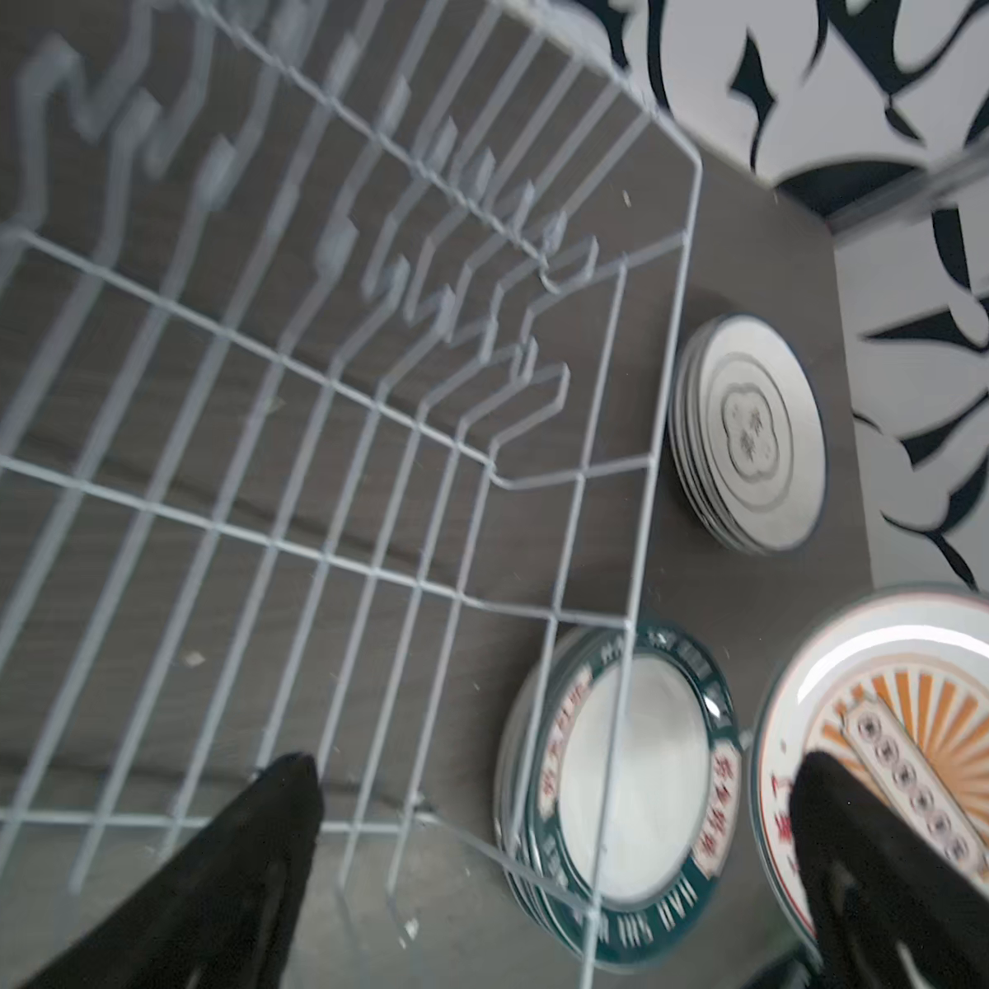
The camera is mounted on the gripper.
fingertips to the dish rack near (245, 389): 25.3 cm
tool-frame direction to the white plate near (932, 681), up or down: down
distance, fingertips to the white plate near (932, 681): 26.8 cm
